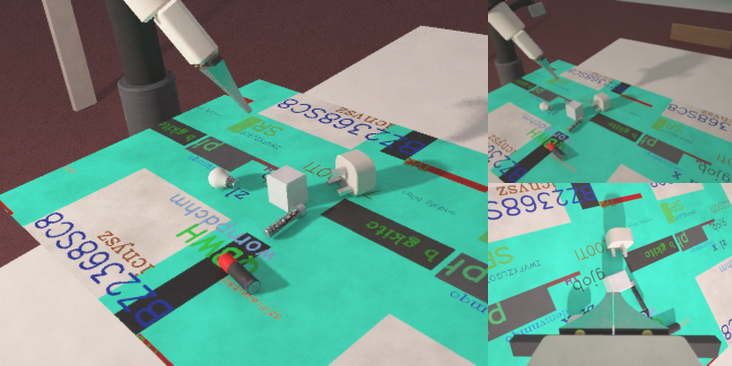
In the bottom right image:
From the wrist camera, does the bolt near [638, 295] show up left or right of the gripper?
right

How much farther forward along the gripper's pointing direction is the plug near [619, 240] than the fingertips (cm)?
roughly 9.8 cm

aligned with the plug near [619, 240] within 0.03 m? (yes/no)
no

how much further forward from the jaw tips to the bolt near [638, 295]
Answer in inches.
roughly 3.7 in

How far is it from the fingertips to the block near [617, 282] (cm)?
roughly 7.1 cm

